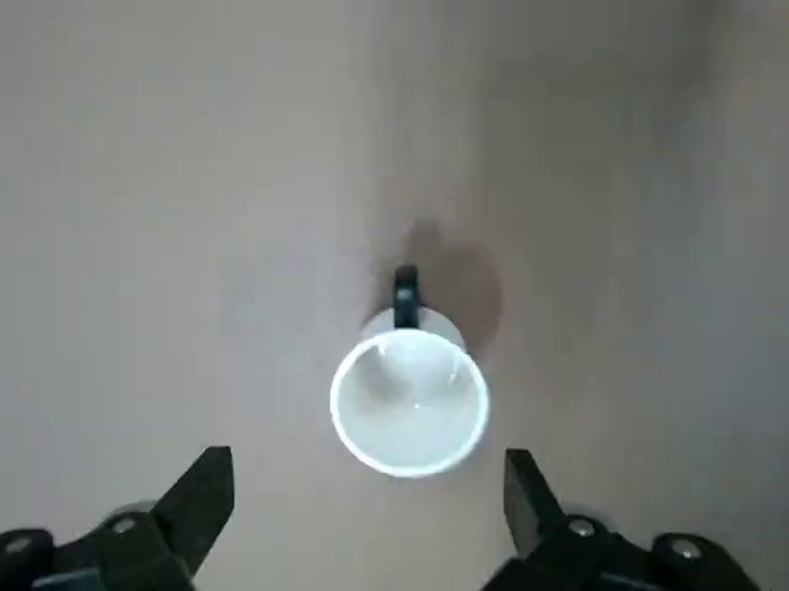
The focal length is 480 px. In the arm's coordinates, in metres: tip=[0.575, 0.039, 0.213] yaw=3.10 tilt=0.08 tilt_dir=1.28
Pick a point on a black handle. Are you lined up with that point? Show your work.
Black handle: at (407, 301)
Spot straight below the gripper: (391, 340)
Offset right in the image ~ 0.010 m
Offset up in the image ~ 0.022 m
Image right, in the arm's axes = (cos(yaw), sin(yaw)) = (cos(3.10), sin(3.10)) = (-0.999, 0.042)
Image up, in the arm's axes = (-sin(yaw), cos(yaw)) = (-0.042, -0.999)
Move = offset right * image right + offset up * image up = 0.010 * (-0.999, 0.042) + 0.022 * (-0.042, -0.999) = (-0.011, -0.022) m
New position = tip + move = (0.575, 0.039) + (-0.011, -0.022) = (0.564, 0.017) m
Length of the move = sqrt((-0.011)**2 + (-0.022)**2) = 0.025 m
Lined up (within 0.02 m)? 0.025 >= 0.02, so no
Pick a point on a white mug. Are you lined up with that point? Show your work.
White mug: at (409, 405)
Spot straight below the gripper: (391, 340)
Offset right in the image ~ 0.010 m
Offset up in the image ~ -0.074 m
Image right, in the arm's axes = (cos(yaw), sin(yaw)) = (cos(3.10), sin(3.10)) = (-0.999, 0.042)
Image up, in the arm's axes = (-sin(yaw), cos(yaw)) = (-0.042, -0.999)
Move = offset right * image right + offset up * image up = 0.010 * (-0.999, 0.042) + (-0.074) * (-0.042, -0.999) = (-0.007, 0.074) m
New position = tip + move = (0.575, 0.039) + (-0.007, 0.074) = (0.568, 0.113) m
Length of the move = sqrt((-0.007)**2 + 0.074**2) = 0.074 m
Lined up (within 0.02 m)? 0.074 >= 0.02, so no
